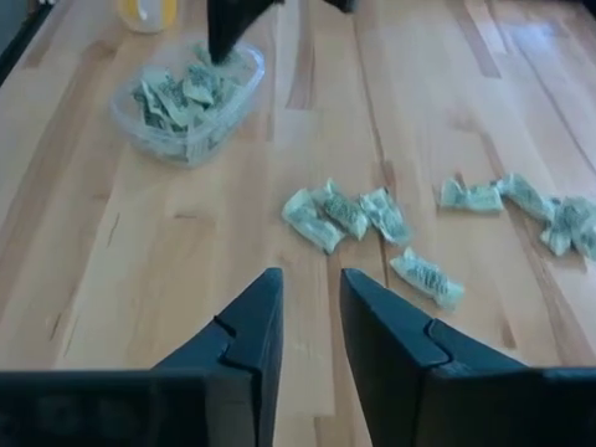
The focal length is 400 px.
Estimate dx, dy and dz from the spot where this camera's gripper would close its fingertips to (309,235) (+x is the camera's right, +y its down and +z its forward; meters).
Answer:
(0.003, -0.009, 0.208)

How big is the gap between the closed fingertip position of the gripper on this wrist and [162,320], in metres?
0.195

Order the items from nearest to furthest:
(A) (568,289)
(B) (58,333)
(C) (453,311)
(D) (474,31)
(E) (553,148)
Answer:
(B) (58,333) < (C) (453,311) < (A) (568,289) < (E) (553,148) < (D) (474,31)

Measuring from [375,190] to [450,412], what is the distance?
1.006 feet

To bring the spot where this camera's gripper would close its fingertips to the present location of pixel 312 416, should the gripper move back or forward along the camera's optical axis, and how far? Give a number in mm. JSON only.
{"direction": "forward", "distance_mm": 138}

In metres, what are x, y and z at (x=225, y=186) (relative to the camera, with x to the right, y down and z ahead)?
(-0.062, -0.031, 0.343)

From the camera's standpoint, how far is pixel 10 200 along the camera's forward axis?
12.30 inches

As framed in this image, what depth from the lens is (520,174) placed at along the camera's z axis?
386 mm

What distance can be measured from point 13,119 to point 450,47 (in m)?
0.488

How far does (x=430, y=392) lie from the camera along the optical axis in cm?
6.4

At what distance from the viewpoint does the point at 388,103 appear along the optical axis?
1.404 feet

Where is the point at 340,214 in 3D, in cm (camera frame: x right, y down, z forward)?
(3.4, -0.8, 32.9)

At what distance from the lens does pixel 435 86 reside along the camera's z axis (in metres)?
0.453

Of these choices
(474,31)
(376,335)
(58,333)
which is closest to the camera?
(376,335)

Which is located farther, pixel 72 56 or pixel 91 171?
pixel 72 56

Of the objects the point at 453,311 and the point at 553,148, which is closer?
the point at 453,311

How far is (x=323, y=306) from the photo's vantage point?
29.0 centimetres

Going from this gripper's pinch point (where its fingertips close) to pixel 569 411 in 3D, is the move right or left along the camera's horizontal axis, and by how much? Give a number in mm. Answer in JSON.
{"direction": "right", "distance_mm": 19}

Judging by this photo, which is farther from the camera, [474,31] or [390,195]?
[474,31]

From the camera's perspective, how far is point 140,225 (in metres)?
0.312

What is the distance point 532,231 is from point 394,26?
31.9 centimetres

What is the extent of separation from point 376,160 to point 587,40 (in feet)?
1.307

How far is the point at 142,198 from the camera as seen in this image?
0.327 meters

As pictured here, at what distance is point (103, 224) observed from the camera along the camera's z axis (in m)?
0.310

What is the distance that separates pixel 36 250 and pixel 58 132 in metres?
0.127

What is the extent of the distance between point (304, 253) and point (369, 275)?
0.168 feet

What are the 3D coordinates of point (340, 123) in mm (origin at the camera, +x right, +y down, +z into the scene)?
(42, -99, 403)
